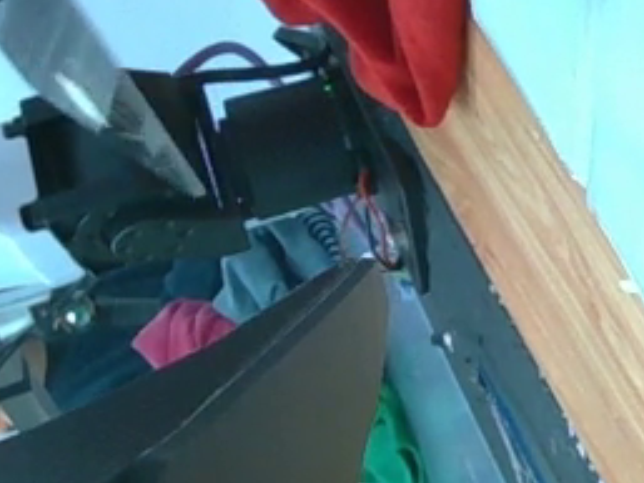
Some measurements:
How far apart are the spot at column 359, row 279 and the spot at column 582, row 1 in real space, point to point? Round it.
7 cm.
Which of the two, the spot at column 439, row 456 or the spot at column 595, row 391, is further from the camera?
The spot at column 439, row 456.
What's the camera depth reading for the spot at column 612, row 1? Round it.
16 cm.
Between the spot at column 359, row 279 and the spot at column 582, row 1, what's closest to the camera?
The spot at column 359, row 279.
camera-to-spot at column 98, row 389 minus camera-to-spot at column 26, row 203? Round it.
58 cm.
